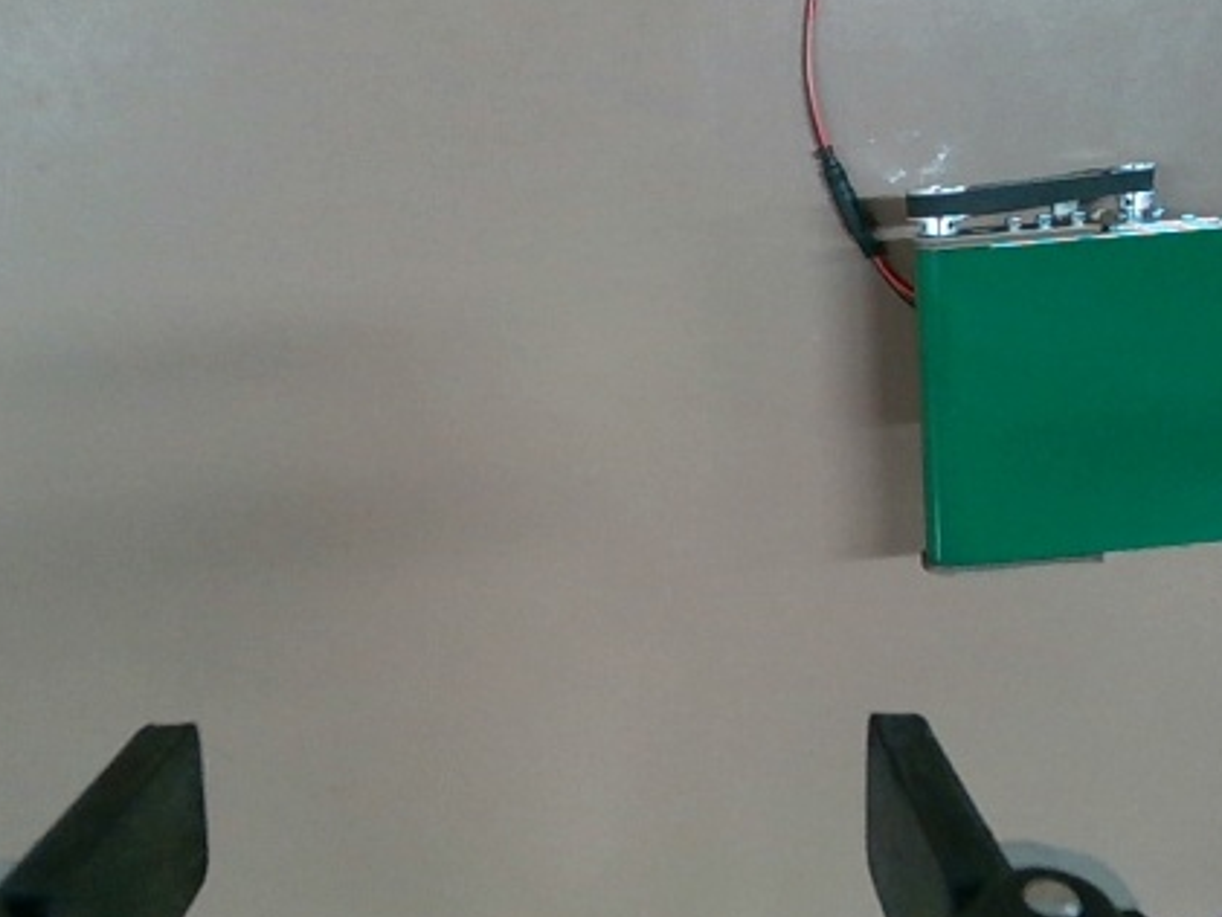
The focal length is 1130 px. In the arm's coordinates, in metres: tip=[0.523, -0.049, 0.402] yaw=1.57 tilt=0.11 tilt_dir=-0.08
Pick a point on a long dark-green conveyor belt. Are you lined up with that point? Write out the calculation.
Long dark-green conveyor belt: at (1211, 381)
Spot straight below the gripper: (599, 280)
Offset right in the image ≈ 0.278 m
Offset up in the image ≈ -0.040 m
Image right, in the arm's axes = (cos(yaw), sin(yaw)) = (cos(1.57), sin(1.57)) = (0.001, 1.000)
Image up, in the arm's axes = (-sin(yaw), cos(yaw)) = (-1.000, 0.001)
Move = offset right × image right + offset up × image up = 0.278 × (0.001, 1.000) + (-0.040) × (-1.000, 0.001) = (0.040, 0.278) m
Goal = tip + move = (0.523, -0.049) + (0.040, 0.278) = (0.563, 0.229) m
Length of the move = √(0.040² + 0.278²) = 0.281 m
Lined up (within 0.02 m)? 0.281 ≥ 0.02, so no
